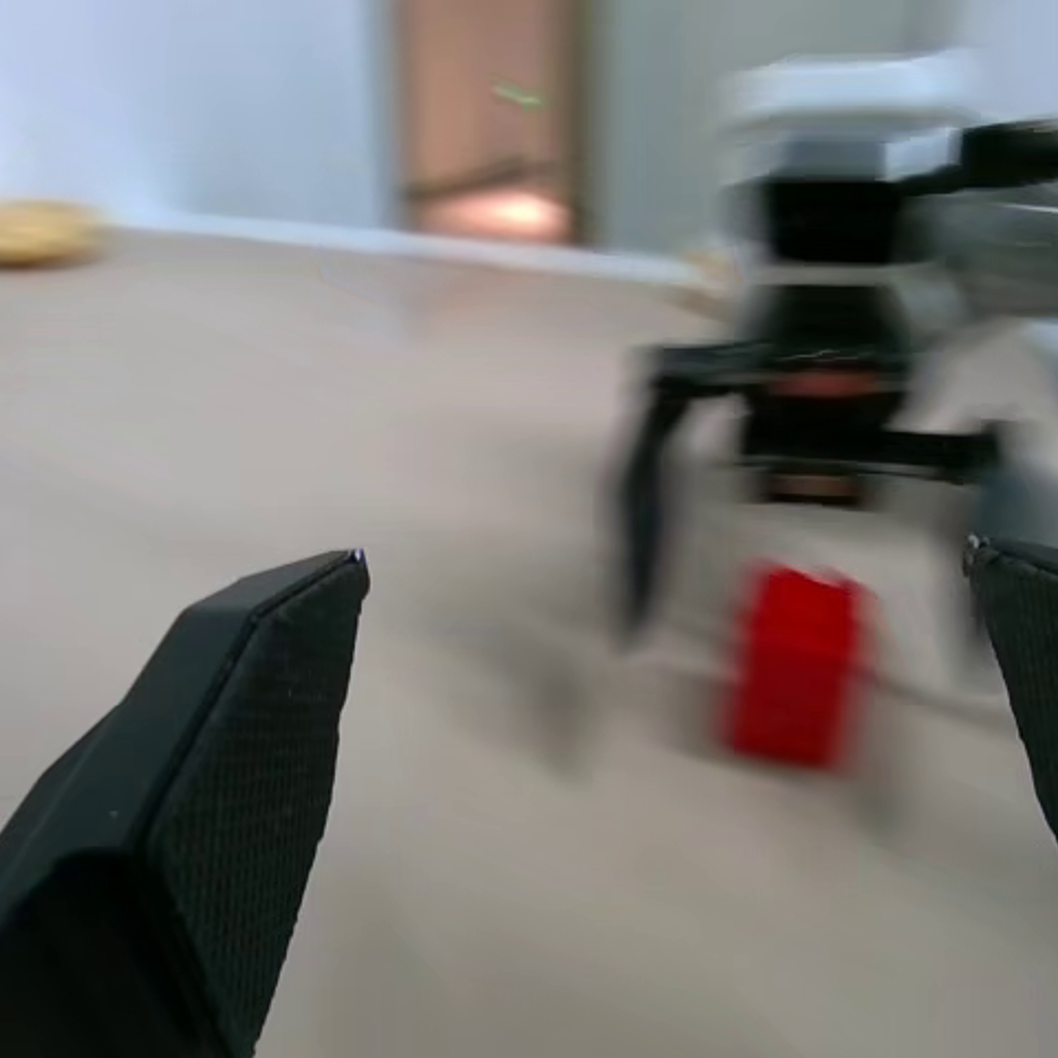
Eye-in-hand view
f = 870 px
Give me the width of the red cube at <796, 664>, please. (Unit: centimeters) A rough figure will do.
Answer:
3 cm
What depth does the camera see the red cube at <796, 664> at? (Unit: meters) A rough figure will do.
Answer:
0.21 m
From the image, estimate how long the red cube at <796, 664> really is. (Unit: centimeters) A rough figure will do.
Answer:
5 cm
